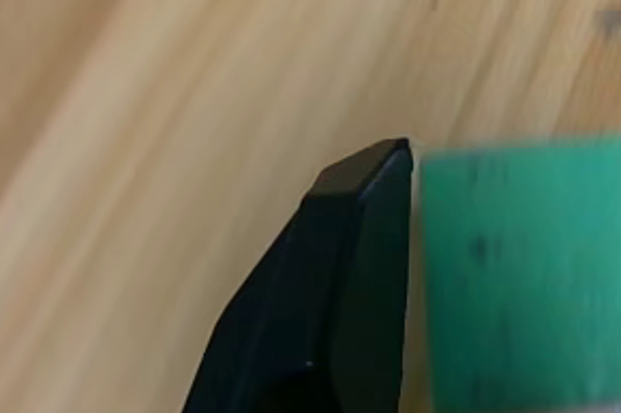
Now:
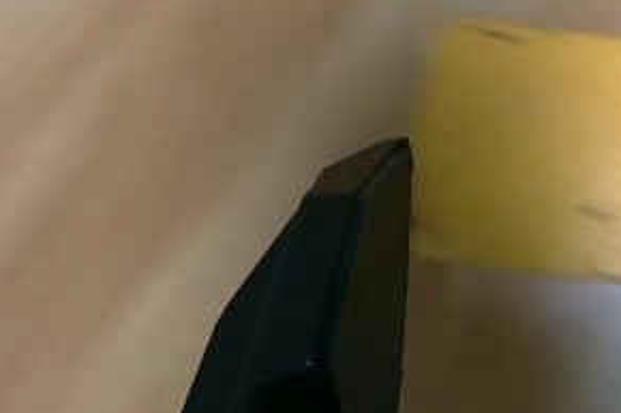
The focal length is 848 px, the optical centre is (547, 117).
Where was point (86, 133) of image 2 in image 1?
out of view
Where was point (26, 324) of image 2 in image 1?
out of view
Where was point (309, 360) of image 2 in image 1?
on the gripper
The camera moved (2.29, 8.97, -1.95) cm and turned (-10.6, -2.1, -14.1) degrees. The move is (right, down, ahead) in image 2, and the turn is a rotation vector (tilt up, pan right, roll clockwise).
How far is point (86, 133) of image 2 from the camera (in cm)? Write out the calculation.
In image 1: out of view, so can't triangulate
Estimated depth ≈ 16.5 cm
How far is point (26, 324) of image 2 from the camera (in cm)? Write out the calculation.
In image 1: out of view, so can't triangulate
Estimated depth ≈ 15.9 cm
